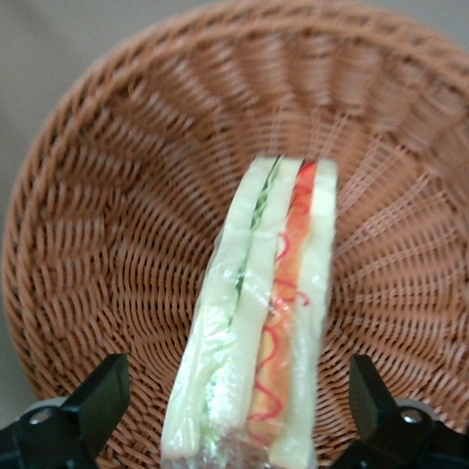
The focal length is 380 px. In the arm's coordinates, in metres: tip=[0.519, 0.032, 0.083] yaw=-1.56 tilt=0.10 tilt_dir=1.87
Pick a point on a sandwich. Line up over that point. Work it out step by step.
Sandwich: pixel (263, 322)
Going straight down, the gripper lands at: (242, 360)
Error right in the image ≈ 0.010 m
Error up in the image ≈ 0.024 m
Image right, in the arm's axes = (cos(yaw), sin(yaw)) = (cos(-1.56), sin(-1.56)) = (0.011, -1.000)
Image up, in the arm's axes = (-sin(yaw), cos(yaw)) = (1.000, 0.011)
Move = error right × image right + error up × image up = 0.010 × (0.011, -1.000) + 0.024 × (1.000, 0.011) = (0.024, -0.010) m
Goal = tip + move = (0.519, 0.032) + (0.024, -0.010) = (0.543, 0.022) m
Distance to move = √(0.024² + (-0.010)²) = 0.026 m
Lined up before the move (within 0.02 m)? 0.026 ≥ 0.02, so no
